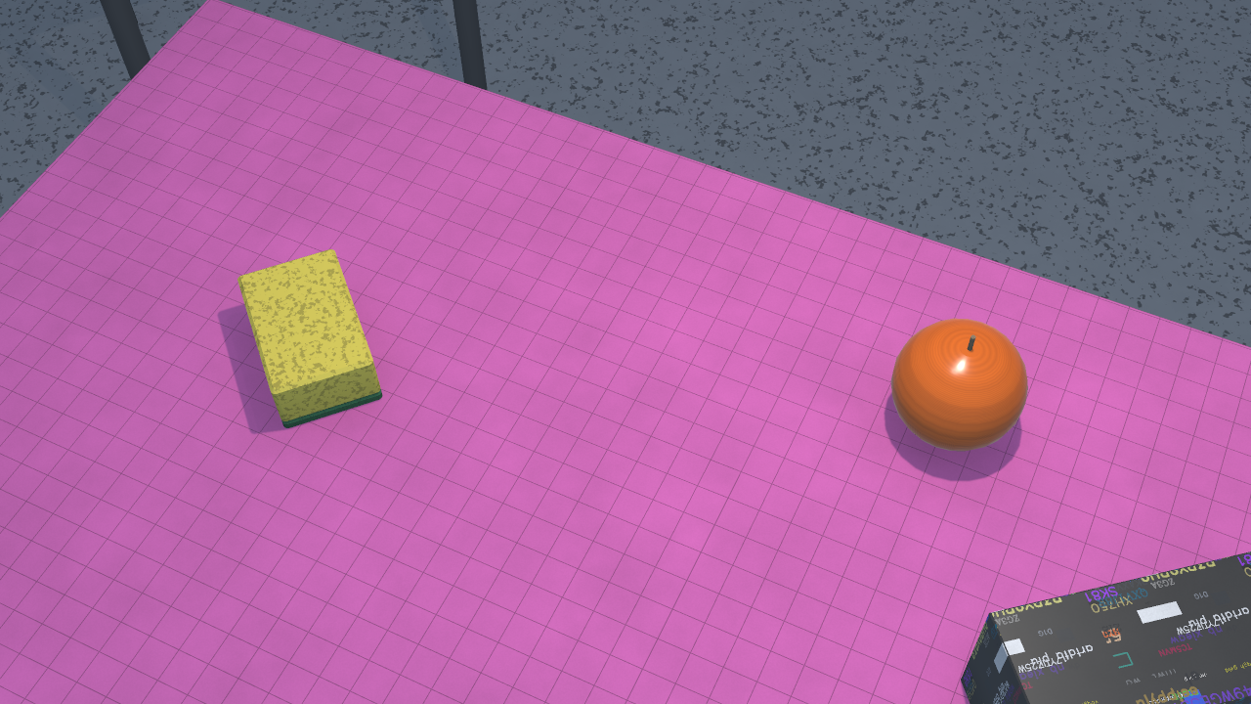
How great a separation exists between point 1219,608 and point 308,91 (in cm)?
62.9

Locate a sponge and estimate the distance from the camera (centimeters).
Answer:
(309, 338), 79.1 centimeters

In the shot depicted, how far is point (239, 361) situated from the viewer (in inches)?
32.60

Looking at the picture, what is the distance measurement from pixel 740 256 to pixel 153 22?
4.686ft

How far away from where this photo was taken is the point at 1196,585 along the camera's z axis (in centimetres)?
65.5

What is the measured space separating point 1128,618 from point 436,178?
1.590 ft

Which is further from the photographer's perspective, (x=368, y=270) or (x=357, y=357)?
(x=368, y=270)

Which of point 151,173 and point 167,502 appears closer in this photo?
point 167,502

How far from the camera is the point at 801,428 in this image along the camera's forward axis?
796 millimetres

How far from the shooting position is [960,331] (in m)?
0.754

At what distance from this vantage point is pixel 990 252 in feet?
5.802

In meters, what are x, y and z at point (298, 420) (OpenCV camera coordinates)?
(-0.179, 0.038, 0.798)

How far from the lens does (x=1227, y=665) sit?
2.075ft

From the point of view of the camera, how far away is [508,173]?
2.983ft

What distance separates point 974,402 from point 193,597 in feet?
1.341

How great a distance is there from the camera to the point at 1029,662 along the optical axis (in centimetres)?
63.5

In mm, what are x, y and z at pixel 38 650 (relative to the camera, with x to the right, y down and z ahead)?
(-292, 148, 726)

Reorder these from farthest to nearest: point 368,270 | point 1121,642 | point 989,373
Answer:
point 368,270 > point 989,373 > point 1121,642
